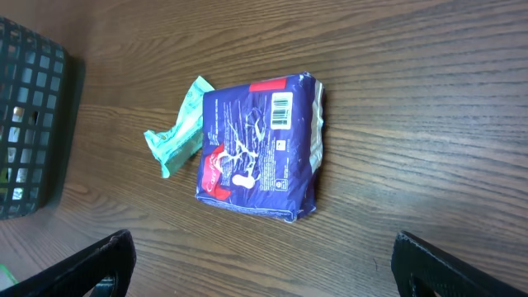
(1) After rotating the frame by 180°, which direction from the green packet located at column 175, row 144, right or left, would you look to find the purple pack?
Solution: left
(2) Someone meant to say 'the right one' of the green packet located at column 175, row 144 and the purple pack, as the camera sees them, but said 'the left one' by mistake. Which did they intend, the purple pack or the green packet located at column 175, row 144?
Solution: the purple pack
